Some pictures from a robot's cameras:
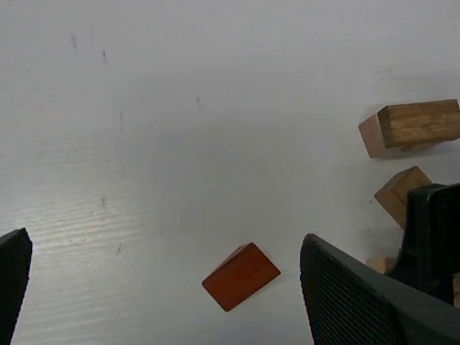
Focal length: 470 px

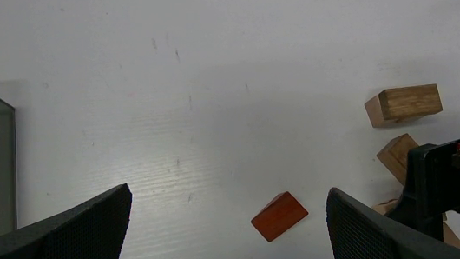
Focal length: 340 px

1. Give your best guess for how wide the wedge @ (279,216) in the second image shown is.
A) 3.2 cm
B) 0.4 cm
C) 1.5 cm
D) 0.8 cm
A
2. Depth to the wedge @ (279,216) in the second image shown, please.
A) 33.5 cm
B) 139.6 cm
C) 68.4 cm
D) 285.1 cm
A
